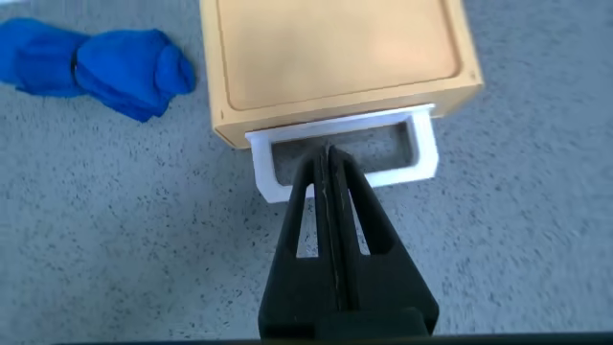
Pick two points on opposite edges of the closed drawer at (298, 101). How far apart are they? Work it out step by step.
Real size ~ 19.2 cm
Endpoints: (210, 101), (463, 101)
Apparent size = 463 - 210 = 253 px
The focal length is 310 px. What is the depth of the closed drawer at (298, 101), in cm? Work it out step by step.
Distance = focal length * real size / apparent size = 310 * 19.2 / 253 = 23.5 cm
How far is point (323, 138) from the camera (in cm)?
29.3
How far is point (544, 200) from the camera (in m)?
0.276
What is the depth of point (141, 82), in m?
0.266
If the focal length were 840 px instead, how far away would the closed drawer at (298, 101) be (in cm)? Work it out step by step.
Distance = focal length * real size / apparent size = 840 * 19.2 / 253 = 63.7 cm
